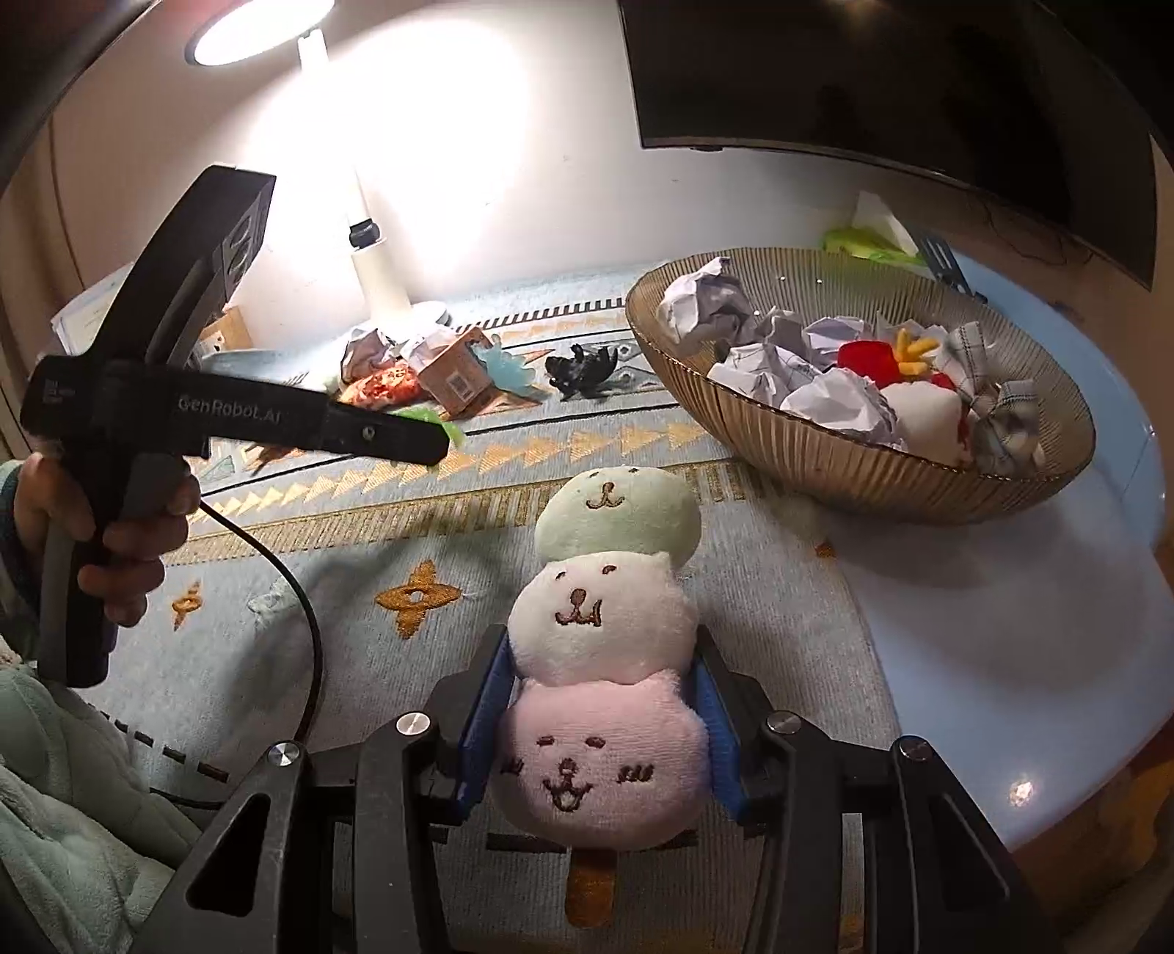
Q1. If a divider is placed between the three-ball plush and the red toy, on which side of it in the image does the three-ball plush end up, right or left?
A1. left

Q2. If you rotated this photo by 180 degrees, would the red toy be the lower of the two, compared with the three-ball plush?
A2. yes

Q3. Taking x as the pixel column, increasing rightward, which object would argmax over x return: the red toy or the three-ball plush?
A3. the red toy

